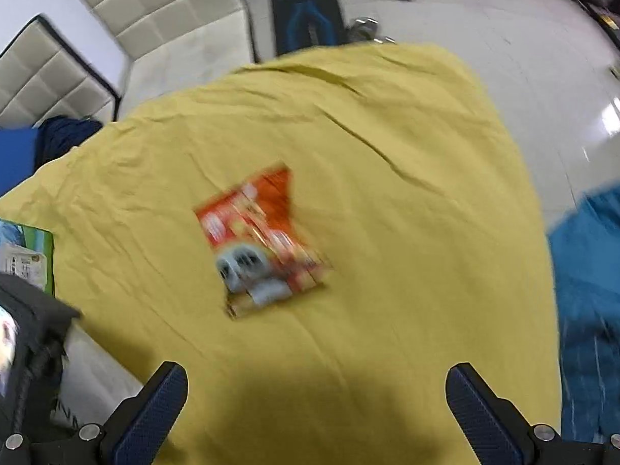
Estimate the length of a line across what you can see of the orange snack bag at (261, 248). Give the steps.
True size ≈ 7.7 cm
Edge pixels: (237, 186), (281, 299)
Apparent size = √((281 − 237)² + (299 − 186)²) = 121 px
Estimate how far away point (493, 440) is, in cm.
7.0
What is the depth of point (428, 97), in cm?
20.6
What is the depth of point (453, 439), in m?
0.176
